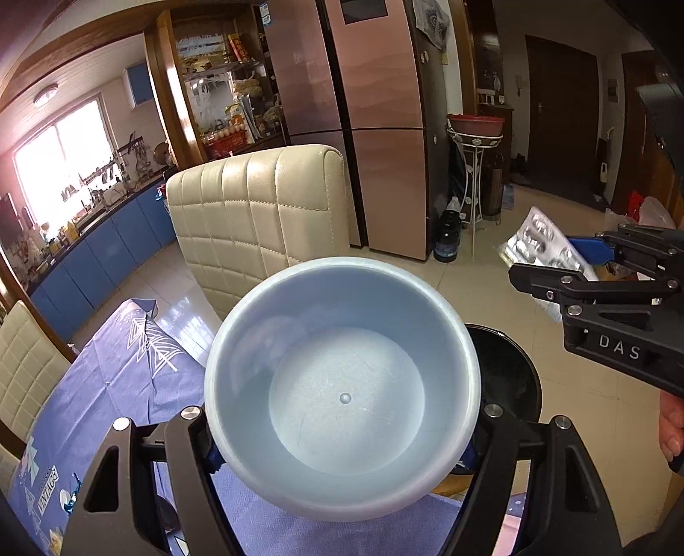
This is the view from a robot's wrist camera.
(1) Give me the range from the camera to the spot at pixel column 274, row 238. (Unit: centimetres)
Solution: 31.4 centimeters.
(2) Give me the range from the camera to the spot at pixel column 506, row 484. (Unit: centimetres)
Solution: 4.0 centimeters.
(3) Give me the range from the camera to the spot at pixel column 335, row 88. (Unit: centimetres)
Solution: 103.8 centimeters.
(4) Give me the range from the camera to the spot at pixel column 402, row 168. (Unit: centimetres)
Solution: 119.5 centimeters.
